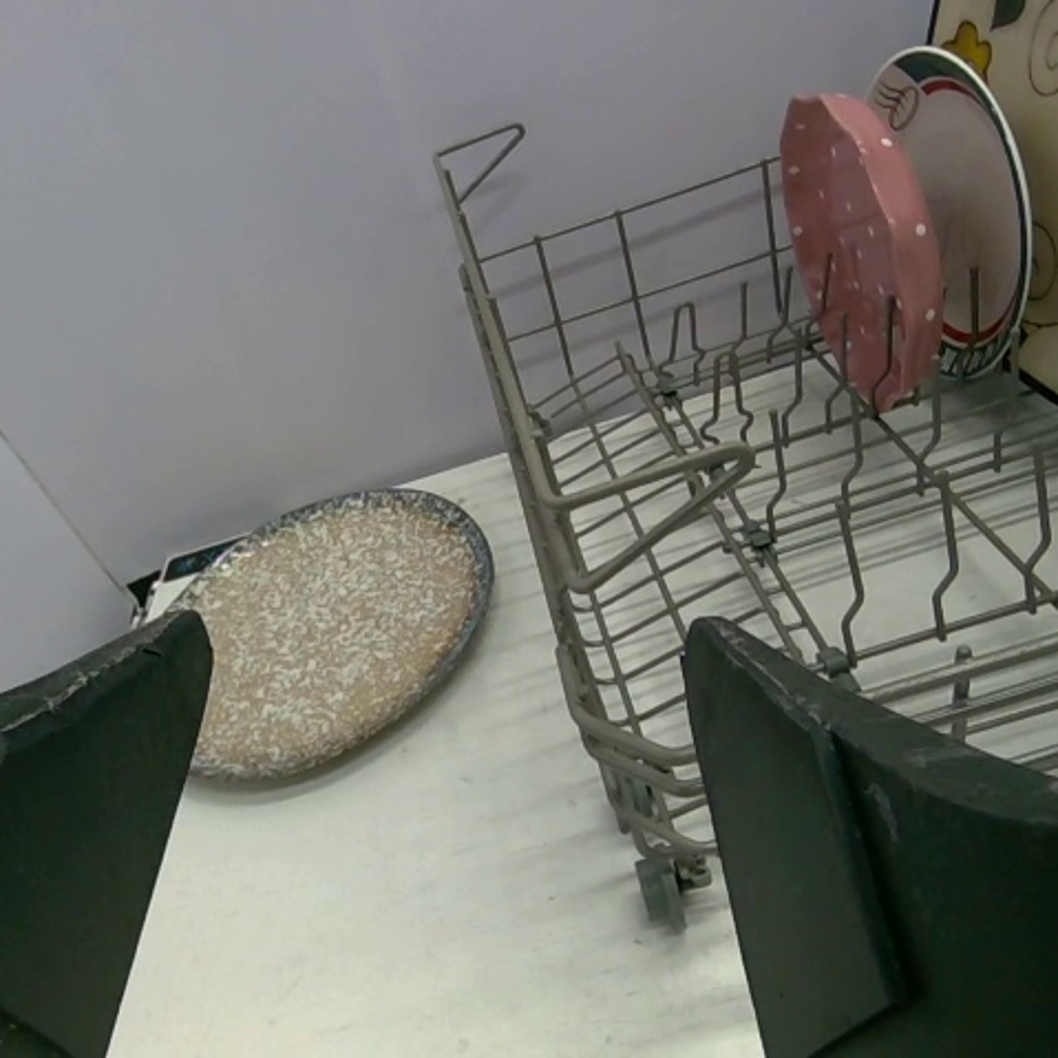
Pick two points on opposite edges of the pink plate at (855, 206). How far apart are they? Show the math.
True span ~ 17.1 cm
Edges: (821, 95), (908, 392)
Apparent span = sqrt((908 - 821)**2 + (392 - 95)**2) = 309 px
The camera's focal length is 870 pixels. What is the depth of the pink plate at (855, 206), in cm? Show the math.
Distance from the camera = focal length * true span / apparent span = 870 * 17.1 / 309 = 48.1 cm
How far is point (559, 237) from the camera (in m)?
0.635
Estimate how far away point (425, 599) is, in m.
0.604
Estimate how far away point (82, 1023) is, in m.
0.104
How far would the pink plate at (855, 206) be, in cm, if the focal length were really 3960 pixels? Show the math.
Distance from the camera = focal length * true span / apparent span = 3960 * 17.1 / 309 = 219.1 cm
